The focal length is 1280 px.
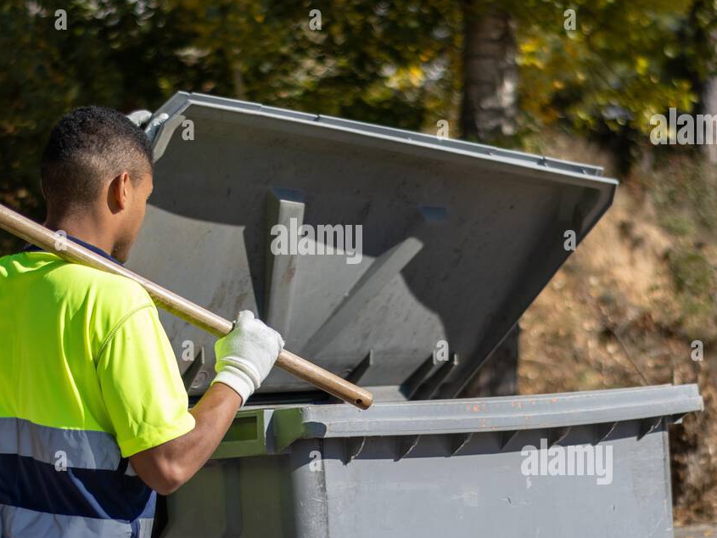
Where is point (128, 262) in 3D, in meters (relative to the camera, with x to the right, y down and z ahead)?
(-0.73, -0.02, 4.07)

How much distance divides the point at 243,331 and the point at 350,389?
0.58m

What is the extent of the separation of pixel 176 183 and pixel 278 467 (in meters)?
1.10

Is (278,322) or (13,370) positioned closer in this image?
(13,370)

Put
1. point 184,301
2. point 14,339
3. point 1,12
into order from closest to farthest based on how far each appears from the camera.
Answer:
1. point 14,339
2. point 184,301
3. point 1,12

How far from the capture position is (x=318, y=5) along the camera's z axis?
7002 mm

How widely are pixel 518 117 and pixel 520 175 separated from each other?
3105 mm

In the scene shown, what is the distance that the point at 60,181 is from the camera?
8.06 ft

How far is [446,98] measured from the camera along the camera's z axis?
311 inches

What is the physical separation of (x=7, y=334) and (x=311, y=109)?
498 centimetres

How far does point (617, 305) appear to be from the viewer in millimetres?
10887

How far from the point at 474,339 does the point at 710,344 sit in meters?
4.98

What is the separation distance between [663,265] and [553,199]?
7.89m

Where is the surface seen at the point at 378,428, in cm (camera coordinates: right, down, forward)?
(5, 42, 341)

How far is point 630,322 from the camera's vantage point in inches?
390

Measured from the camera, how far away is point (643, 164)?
50.3 ft

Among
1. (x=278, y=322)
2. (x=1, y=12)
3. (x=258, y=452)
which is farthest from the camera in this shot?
(x=1, y=12)

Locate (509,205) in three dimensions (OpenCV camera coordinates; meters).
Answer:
(0.56, -0.24, 4.81)

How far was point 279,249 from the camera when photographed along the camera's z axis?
14.4 ft

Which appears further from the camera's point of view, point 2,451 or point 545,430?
point 545,430

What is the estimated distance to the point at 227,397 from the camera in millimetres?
2438

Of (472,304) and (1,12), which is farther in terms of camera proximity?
(1,12)

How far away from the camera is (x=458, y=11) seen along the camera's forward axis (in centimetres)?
746
